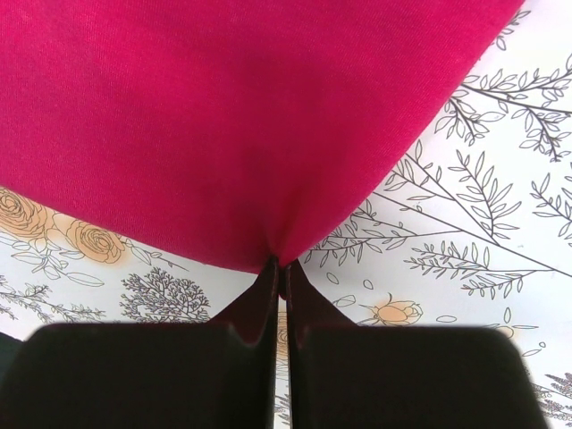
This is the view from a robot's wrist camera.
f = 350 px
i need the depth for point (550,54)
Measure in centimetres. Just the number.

9.7

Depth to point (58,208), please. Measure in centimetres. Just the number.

14.0

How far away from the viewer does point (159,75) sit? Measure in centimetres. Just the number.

10.9

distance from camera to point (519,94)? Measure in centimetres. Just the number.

10.4

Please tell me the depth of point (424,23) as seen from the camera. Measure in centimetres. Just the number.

9.2

